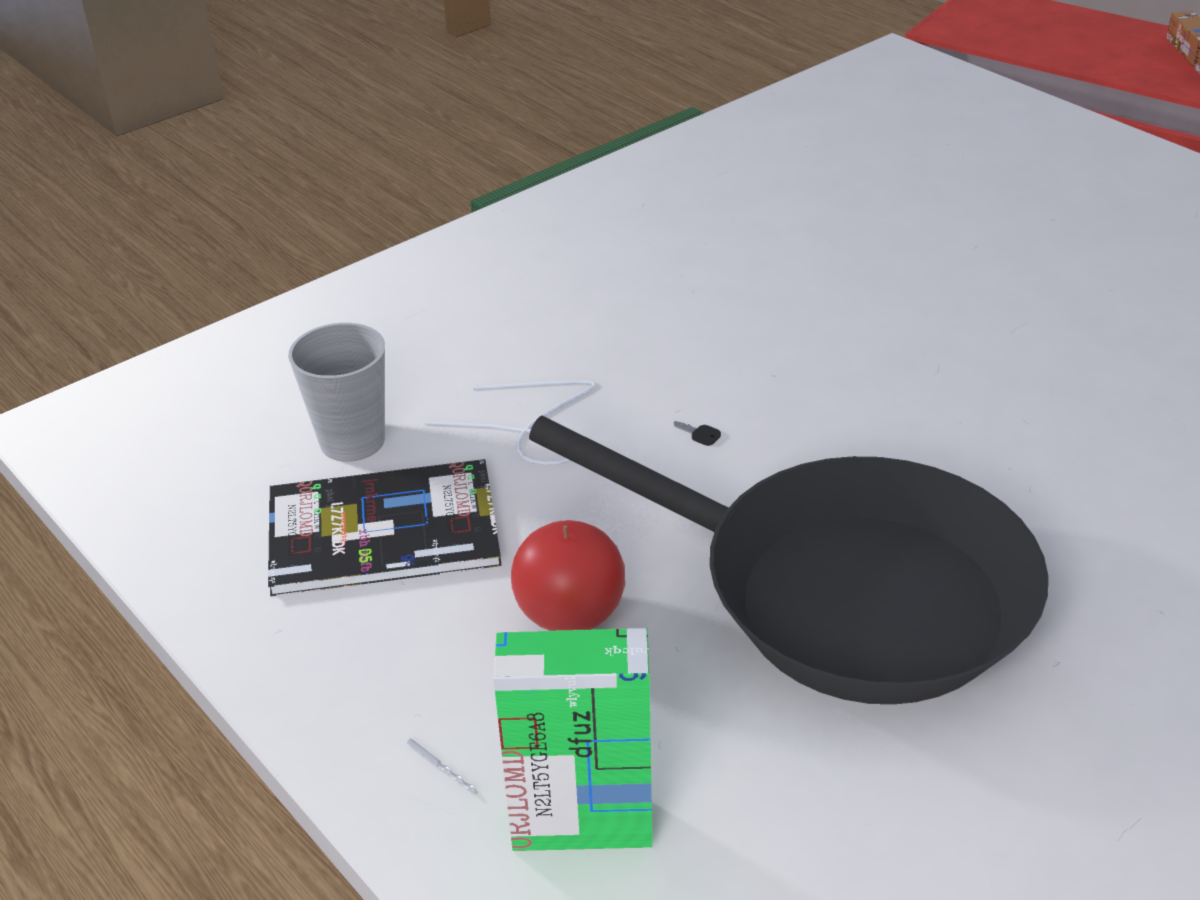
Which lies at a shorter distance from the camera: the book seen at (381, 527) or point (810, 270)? The book seen at (381, 527) is nearer the lens.
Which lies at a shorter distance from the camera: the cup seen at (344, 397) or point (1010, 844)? Point (1010, 844) is nearer the lens.
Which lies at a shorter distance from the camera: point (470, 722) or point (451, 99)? Point (470, 722) is nearer the lens.
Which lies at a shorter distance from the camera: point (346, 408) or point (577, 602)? Point (577, 602) is nearer the lens.
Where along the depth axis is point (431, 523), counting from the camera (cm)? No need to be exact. Around 120cm.
